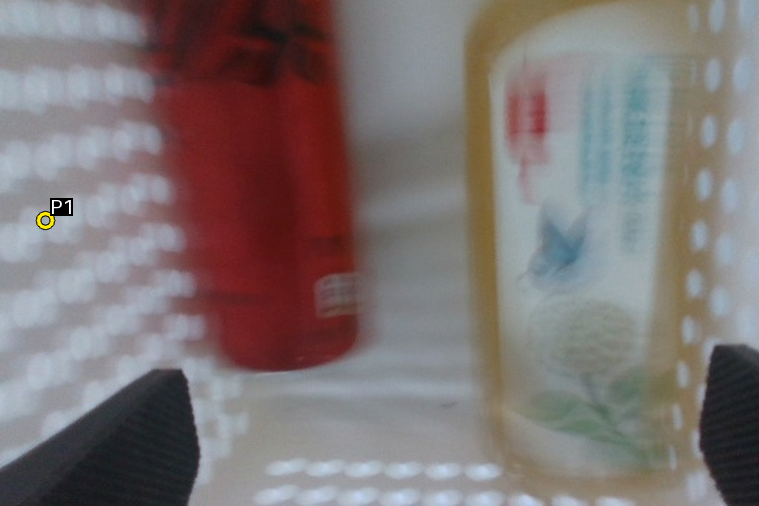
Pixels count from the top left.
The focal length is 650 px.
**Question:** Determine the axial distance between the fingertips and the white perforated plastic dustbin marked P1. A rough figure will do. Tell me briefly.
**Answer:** Approx. 10 centimetres.

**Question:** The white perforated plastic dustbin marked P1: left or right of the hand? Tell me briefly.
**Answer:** Left, judging by the image.

